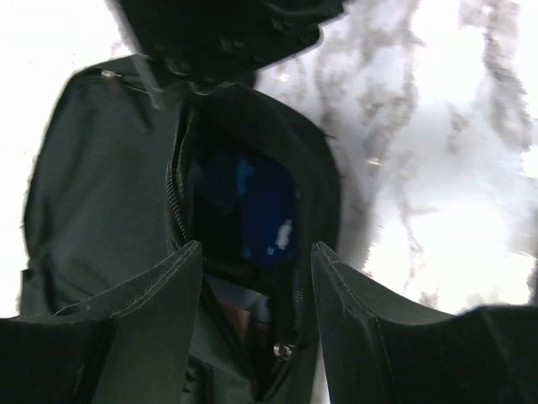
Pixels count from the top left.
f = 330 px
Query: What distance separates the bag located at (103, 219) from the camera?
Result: It's 10.2 inches away.
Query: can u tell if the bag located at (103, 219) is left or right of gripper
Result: left
